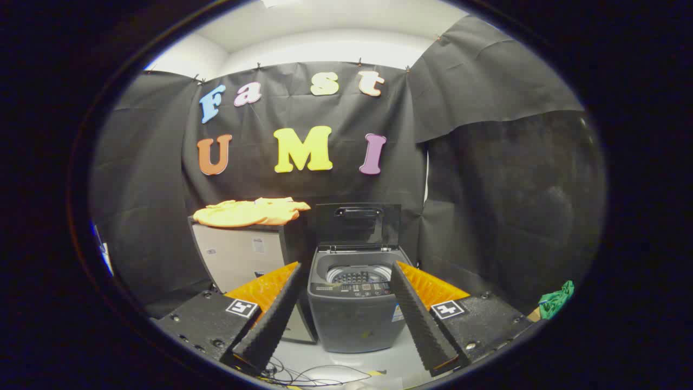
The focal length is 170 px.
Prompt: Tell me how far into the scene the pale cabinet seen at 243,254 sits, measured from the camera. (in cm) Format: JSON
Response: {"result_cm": 42.9}

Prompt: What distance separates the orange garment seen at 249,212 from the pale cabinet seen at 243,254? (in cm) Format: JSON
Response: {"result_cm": 15.5}

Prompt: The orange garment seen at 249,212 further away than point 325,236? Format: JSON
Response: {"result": false}

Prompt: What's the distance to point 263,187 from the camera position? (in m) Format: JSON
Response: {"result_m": 0.995}

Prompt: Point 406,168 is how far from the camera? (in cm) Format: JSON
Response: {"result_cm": 108.8}

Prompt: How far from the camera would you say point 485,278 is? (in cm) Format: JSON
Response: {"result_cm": 54.4}

